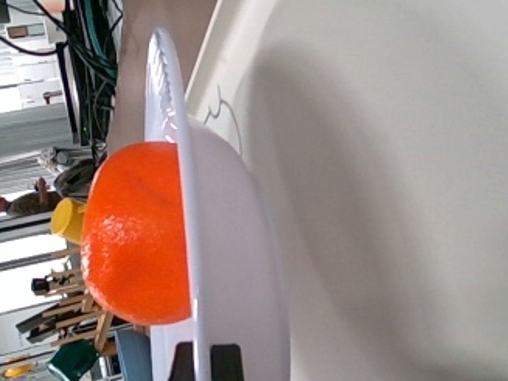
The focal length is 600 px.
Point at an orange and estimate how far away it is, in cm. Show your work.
Location: (139, 255)
Opposite edges: (127, 146), (139, 324)
Span in pixels = sqrt((139 - 127)^2 + (324 - 146)^2) = 178 px
Physical span: about 6.4 cm
Depth = focal length * physical span / span in pixels = 600 * 6.4 / 178 = 21.6 cm
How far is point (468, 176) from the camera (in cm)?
15.2
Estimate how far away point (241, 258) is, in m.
0.17
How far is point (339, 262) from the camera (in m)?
0.23
